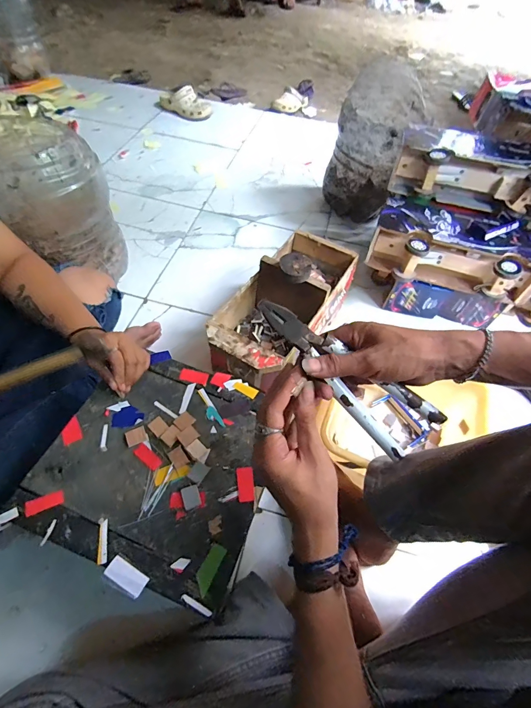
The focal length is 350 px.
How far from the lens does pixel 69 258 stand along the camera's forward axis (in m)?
0.711

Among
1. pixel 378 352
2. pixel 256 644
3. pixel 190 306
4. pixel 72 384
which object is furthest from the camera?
pixel 190 306

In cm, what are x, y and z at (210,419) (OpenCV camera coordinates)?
(-7.7, 9.3, 48.7)

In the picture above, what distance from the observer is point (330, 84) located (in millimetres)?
1930

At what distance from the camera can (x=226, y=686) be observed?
40.0 centimetres

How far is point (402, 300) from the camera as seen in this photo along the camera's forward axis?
34.01 inches

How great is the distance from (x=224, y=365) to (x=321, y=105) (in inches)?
67.77

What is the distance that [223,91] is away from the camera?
5.639 feet

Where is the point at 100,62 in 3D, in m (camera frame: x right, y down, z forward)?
(-0.951, -1.679, 1.989)

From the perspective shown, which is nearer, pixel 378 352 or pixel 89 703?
pixel 378 352

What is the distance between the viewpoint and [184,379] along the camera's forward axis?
1.705 feet

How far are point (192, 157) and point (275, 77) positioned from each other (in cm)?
116.3

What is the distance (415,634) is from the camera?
0.370 metres

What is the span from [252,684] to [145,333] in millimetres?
583

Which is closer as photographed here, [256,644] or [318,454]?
[318,454]

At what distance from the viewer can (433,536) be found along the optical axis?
0.444 meters

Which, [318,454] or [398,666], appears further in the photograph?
[398,666]

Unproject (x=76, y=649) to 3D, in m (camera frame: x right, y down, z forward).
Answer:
(-0.258, 0.405, 0.473)

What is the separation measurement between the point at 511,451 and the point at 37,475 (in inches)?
21.03

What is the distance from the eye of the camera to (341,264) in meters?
0.786

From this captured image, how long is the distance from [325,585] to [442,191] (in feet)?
2.824

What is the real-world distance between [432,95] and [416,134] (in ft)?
4.687

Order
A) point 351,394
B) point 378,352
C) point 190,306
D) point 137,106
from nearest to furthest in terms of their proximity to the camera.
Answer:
point 378,352
point 351,394
point 190,306
point 137,106
